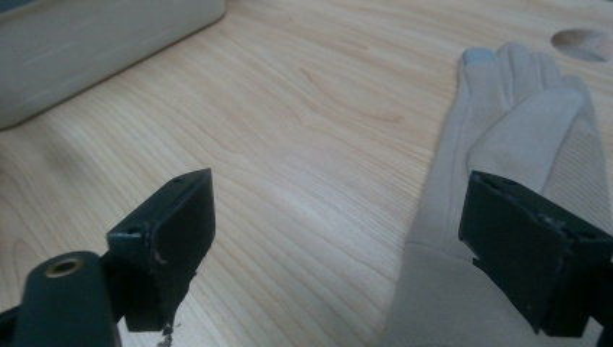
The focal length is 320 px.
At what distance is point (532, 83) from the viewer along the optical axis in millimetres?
212

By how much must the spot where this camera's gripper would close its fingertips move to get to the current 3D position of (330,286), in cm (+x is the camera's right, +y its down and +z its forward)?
(0.3, 4.9, 4.1)

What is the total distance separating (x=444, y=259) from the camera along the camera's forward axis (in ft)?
0.513

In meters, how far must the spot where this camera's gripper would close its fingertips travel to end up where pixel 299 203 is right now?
0.074

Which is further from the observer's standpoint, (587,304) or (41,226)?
(41,226)

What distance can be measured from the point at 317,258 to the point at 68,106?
251 mm

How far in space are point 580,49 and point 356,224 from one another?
0.241 m

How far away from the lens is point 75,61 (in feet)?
0.837

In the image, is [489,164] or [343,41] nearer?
[489,164]

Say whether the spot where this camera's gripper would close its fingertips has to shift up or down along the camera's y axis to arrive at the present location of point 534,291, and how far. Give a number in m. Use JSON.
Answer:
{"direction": "down", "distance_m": 0.020}

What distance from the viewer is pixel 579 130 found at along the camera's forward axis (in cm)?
19.0

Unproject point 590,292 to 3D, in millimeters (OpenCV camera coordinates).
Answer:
(58, 25, 64)

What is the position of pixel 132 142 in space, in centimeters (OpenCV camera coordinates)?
(-12.8, -2.3, 23.0)

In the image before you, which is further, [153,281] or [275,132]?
[275,132]

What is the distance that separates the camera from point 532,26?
27.5cm

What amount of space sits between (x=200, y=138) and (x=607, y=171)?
0.836 ft

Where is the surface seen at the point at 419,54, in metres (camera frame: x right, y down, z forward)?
(0.096, -0.100, 0.264)

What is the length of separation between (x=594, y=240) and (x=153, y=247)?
8.7cm

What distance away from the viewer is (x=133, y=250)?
6.3cm

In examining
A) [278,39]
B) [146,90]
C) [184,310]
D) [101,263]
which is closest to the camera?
[101,263]

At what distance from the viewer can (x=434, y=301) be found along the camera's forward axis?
0.474ft

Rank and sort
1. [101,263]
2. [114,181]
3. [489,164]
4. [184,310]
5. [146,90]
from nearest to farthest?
[101,263], [184,310], [489,164], [114,181], [146,90]

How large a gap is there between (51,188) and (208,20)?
21.3cm

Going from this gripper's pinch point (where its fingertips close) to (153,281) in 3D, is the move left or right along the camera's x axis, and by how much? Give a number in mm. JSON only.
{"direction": "left", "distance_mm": 40}

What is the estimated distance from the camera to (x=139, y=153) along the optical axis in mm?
222

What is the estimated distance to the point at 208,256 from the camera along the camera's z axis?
0.554 ft

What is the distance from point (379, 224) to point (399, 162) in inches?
1.83
